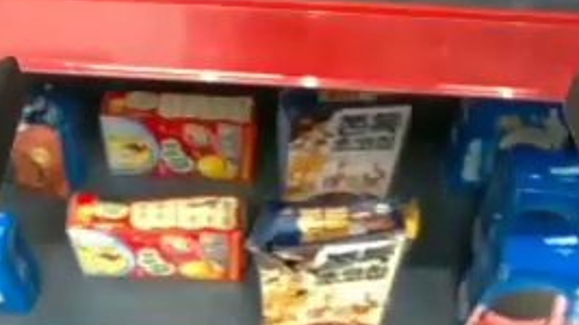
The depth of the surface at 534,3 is 257 mm.
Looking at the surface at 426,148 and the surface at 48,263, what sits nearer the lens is the surface at 48,263.
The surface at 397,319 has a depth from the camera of 662 mm.
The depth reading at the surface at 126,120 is 621 mm.
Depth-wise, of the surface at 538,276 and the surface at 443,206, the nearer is the surface at 538,276.
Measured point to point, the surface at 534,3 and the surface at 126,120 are 432 mm apart.
